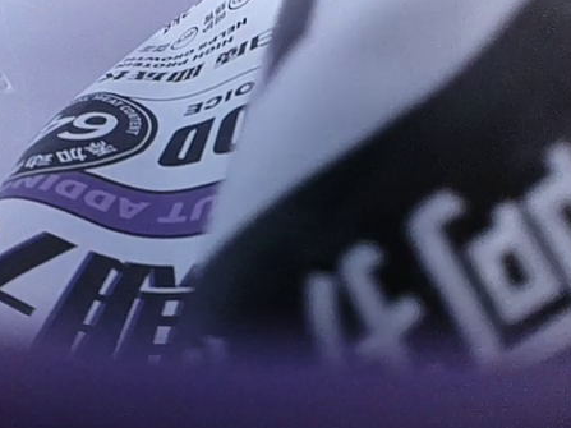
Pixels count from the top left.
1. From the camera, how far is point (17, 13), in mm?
291 millimetres
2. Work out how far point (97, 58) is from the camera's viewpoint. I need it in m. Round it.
0.35 metres
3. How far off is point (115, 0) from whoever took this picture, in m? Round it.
0.34 metres
